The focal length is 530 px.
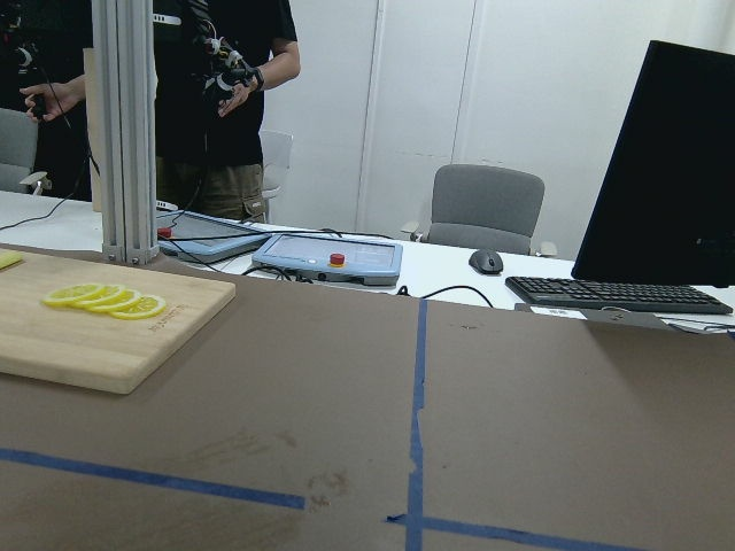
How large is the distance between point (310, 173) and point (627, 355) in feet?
7.08

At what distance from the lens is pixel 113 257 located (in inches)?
27.73

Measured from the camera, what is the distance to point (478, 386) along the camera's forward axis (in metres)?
0.51

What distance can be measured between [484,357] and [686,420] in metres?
0.19

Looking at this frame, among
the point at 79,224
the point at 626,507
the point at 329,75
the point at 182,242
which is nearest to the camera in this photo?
the point at 626,507

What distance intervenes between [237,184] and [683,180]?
51.85 inches

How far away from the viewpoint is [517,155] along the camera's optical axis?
2494 millimetres

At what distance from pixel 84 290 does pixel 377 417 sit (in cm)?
34.0

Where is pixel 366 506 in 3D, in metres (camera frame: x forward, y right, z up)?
(0.345, -0.001, -0.151)

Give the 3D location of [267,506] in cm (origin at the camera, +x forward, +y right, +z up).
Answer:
(33.6, -6.4, -14.8)

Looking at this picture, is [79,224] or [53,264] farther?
[79,224]

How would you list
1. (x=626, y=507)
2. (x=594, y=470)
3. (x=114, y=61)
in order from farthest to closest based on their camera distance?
(x=114, y=61)
(x=594, y=470)
(x=626, y=507)

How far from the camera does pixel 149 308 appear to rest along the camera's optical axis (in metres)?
0.55

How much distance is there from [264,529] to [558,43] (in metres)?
2.49

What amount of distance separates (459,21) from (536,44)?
353mm

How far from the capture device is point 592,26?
2.30m

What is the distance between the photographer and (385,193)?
2604 mm

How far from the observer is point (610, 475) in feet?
1.31

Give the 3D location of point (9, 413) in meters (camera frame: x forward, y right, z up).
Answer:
(0.396, -0.269, -0.105)

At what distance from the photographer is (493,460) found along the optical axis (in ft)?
1.32

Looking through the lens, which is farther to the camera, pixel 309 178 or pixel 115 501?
pixel 309 178

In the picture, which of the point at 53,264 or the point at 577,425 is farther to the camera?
the point at 53,264

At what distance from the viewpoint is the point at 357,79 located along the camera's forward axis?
244.4 cm
